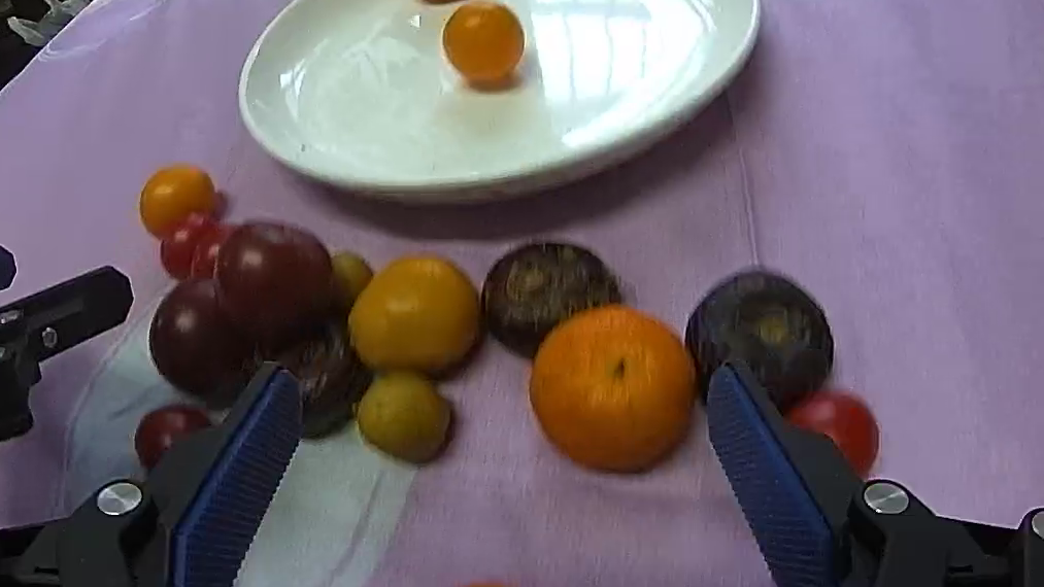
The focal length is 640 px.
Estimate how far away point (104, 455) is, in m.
0.19
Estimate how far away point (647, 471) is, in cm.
16.1
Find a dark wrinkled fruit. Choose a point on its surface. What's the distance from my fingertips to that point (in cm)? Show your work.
Where the fingertips would meet: at (511, 377), depth ≈ 12.9 cm
Dark wrinkled fruit: at (540, 284), depth ≈ 19.0 cm
Forward = object depth - fingertip depth = 19.0 - 12.9 = 6.1 cm
Right of the fingertips ≈ 0.9 cm
Down from the fingertips ≈ -1.2 cm
Distance = sqrt(forward^2 + right^2 + down^2) = sqrt(6.1^2 + 0.9^2 + (-1.2)^2) = 6.3 cm
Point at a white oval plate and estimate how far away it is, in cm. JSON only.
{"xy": [637, 10], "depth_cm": 31.5}
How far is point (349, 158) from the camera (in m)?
0.28
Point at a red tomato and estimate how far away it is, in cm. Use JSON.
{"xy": [838, 414], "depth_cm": 13.4}
